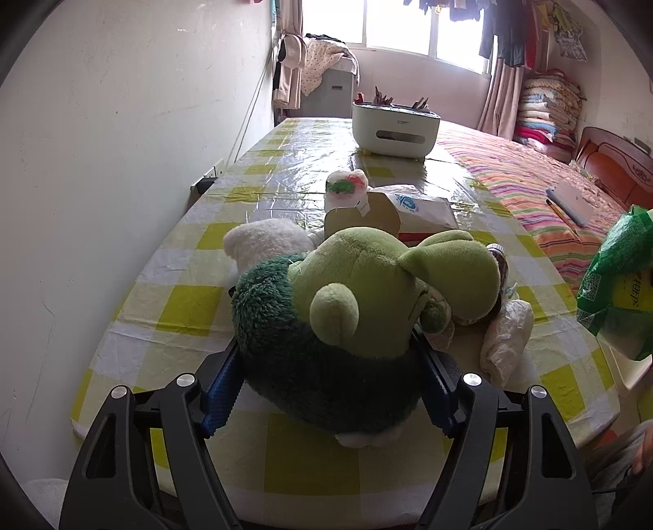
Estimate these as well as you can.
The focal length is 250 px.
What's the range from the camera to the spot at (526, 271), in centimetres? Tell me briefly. Looks like 25.4 cm.
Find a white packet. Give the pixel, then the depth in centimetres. (425, 207), 18.0 cm
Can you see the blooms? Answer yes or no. No.
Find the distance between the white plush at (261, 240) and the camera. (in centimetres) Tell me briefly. Close to 19.7 cm.
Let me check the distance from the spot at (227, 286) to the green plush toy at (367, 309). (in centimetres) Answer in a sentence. I get 17.4 cm.
